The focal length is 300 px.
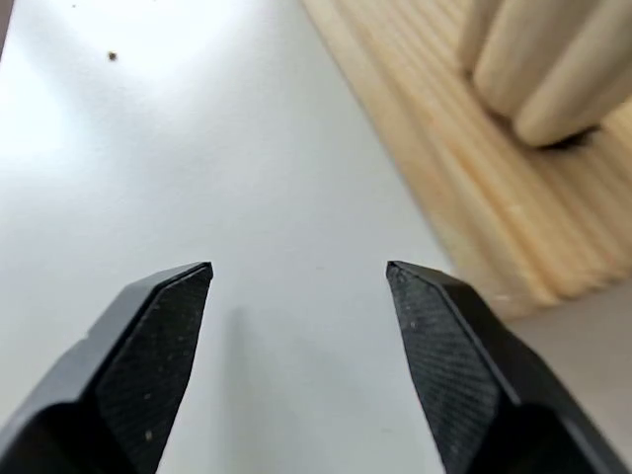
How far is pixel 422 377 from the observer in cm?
7.8

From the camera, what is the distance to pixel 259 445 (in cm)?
9.4

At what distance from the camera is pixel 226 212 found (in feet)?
0.409

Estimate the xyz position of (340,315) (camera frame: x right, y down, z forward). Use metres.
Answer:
(0.010, 0.021, 0.104)

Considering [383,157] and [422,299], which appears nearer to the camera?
[422,299]

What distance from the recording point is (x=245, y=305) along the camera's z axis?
0.110m

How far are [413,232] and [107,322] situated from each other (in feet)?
0.319

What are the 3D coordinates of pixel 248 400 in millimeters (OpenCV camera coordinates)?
(-20, 48, 99)

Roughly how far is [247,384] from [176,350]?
3.3 centimetres

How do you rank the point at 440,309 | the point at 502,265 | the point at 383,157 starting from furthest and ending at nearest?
1. the point at 383,157
2. the point at 502,265
3. the point at 440,309

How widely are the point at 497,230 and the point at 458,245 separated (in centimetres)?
1.5

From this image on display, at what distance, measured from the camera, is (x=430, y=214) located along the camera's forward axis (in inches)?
4.44

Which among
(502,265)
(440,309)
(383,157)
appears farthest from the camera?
(383,157)

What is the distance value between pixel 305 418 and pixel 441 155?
3.98 inches

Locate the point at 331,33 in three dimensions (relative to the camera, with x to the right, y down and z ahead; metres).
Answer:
(0.010, -0.107, 0.146)

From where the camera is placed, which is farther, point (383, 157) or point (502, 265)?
point (383, 157)

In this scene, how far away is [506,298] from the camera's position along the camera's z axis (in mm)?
93

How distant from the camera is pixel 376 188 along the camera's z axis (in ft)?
0.394

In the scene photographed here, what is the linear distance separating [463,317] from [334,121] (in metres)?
0.104

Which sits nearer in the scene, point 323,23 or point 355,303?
point 355,303

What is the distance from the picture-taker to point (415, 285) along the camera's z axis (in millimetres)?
81

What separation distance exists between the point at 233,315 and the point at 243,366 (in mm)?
18

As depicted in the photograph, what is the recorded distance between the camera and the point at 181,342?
8.0 cm
